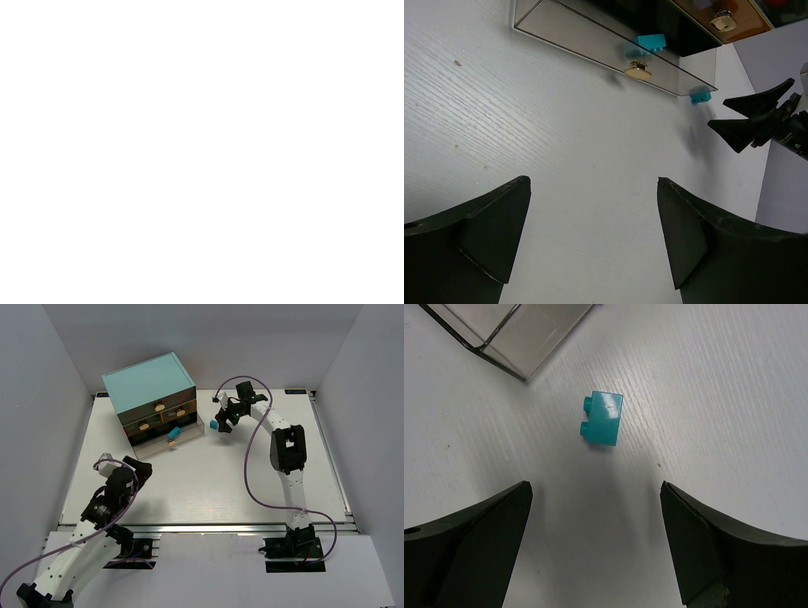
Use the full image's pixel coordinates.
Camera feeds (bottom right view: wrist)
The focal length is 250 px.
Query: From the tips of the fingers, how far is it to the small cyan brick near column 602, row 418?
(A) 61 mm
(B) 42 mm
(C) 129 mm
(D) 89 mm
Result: B
